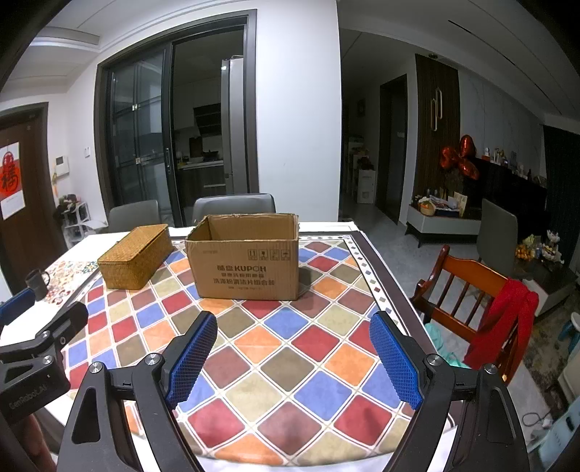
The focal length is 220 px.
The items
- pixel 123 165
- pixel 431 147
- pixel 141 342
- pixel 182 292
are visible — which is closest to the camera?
pixel 141 342

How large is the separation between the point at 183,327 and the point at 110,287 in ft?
1.082

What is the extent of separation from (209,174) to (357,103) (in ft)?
9.771

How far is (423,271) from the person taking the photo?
1.836m

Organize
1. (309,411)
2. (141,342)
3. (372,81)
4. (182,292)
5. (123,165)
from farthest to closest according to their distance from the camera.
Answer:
(372,81), (123,165), (182,292), (141,342), (309,411)

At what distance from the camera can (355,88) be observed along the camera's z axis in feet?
11.102

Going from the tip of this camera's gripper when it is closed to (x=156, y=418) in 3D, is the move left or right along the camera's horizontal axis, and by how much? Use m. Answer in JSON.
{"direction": "left", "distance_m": 0.042}

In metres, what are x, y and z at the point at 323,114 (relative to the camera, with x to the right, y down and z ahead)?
(0.208, -0.930, 1.331)

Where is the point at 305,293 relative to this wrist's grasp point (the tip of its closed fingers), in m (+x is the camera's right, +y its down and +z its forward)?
(0.027, 0.062, 0.378)

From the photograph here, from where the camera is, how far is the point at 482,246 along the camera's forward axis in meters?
1.089

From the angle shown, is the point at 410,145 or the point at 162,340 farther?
the point at 410,145

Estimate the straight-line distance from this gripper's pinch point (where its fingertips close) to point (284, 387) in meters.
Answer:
0.242

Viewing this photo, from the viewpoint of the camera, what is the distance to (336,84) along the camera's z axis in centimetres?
122.1

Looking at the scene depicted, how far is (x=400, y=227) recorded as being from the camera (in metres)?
2.726

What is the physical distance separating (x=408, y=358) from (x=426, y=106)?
2.808 metres

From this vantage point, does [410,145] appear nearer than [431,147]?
No

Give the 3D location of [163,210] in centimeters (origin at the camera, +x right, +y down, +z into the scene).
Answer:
(-116.6, -35.8, 175.1)

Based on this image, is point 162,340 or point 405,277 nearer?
point 162,340

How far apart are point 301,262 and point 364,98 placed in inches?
155.29

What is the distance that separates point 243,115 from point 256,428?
1733 millimetres

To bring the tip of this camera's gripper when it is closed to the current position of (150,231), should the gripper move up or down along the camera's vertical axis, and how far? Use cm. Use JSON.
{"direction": "up", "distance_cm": 10.0}

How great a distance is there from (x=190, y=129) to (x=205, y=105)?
0.557 meters

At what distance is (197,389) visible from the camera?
28.3 cm

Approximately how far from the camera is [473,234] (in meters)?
2.142

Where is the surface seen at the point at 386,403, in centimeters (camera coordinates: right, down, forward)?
(14.0, 23.0, 25.6)

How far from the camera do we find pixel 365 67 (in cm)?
250.5

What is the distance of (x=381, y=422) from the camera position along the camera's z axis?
22.9 cm
